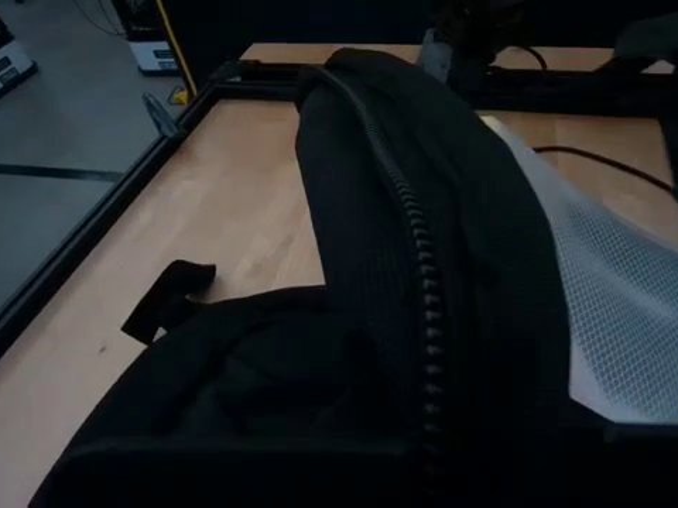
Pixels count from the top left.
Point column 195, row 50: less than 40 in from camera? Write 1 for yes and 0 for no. 0
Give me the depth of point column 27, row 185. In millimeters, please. approximately 2452 mm
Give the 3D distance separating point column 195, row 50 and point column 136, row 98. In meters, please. approximately 1.703 m
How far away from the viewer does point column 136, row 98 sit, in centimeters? approximately 300.4 cm
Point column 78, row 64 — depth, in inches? approximately 137.0 in
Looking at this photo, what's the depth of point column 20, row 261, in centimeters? approximately 204.7 cm
